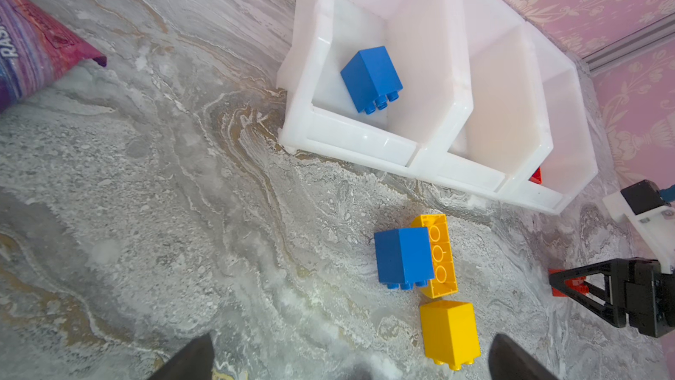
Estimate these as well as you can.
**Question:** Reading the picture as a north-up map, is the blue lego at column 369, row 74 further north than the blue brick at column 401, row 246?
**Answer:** yes

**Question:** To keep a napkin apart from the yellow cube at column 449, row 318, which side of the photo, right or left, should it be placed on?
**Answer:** left

